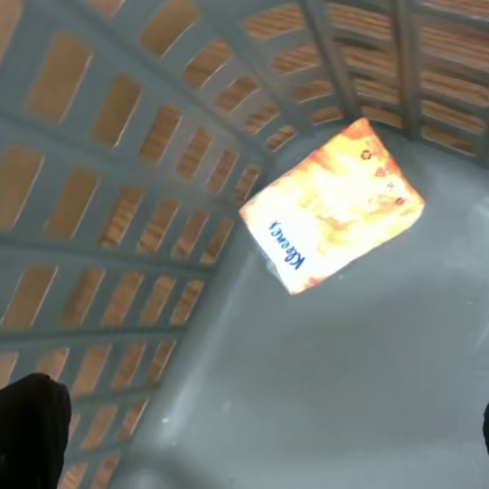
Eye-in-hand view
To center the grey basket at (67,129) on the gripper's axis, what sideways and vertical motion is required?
left 6.3 cm, up 4.5 cm
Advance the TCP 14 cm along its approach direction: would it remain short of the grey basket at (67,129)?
nope
